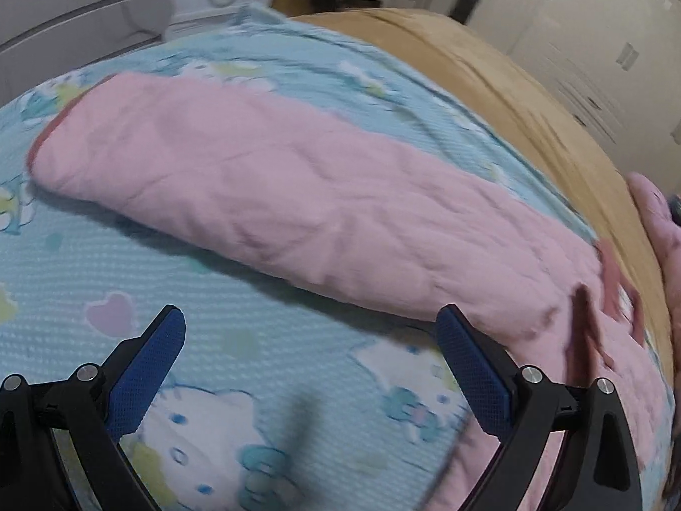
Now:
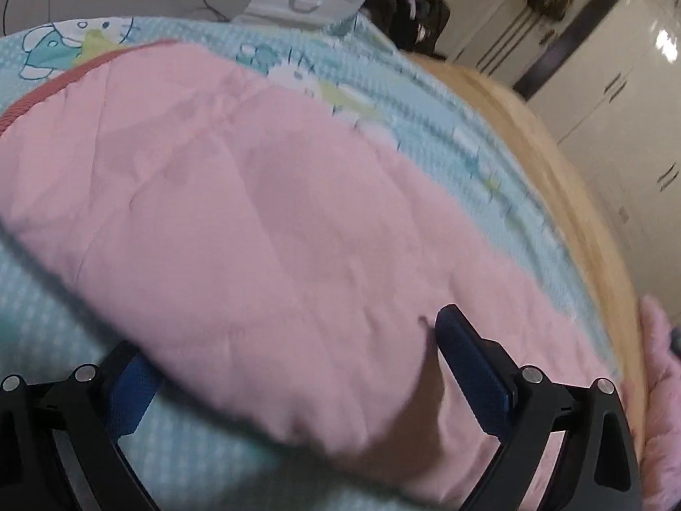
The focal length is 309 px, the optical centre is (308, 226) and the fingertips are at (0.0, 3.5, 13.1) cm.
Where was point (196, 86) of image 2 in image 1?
[130, 96]
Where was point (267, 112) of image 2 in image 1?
[171, 96]
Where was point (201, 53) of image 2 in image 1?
[130, 76]
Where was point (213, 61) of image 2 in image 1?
[138, 79]
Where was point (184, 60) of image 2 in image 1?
[121, 84]
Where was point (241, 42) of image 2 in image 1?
[158, 59]
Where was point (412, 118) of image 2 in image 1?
[295, 66]
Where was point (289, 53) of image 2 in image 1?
[190, 54]
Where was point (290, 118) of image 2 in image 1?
[183, 95]
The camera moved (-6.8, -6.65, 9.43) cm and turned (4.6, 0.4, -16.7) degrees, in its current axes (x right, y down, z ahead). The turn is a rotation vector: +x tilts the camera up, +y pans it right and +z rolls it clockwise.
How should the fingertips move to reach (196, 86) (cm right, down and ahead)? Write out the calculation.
In image 1: (130, 96)
Lens distortion: too large to triangulate
Depth ≈ 15.1 cm
Right of the camera ≈ -6.2 cm
Down from the camera ≈ -7.7 cm
Offset = (right, down, depth) - fingertips = (-6.2, -7.7, 15.1) - (0.0, 3.5, 13.1) = (-6.2, -11.2, 2.0) cm
If I closed now, would that point be between the fingertips? no
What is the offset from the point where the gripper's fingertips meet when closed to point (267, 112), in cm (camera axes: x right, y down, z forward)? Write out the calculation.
In image 1: (171, 96)
Lens distortion: too large to triangulate
Depth ≈ 15.4 cm
Right of the camera ≈ -2.1 cm
Down from the camera ≈ -6.0 cm
Offset = (right, down, depth) - fingertips = (-2.1, -6.0, 15.4) - (0.0, 3.5, 13.1) = (-2.1, -9.5, 2.3) cm
If I closed now, would that point be between the fingertips? no
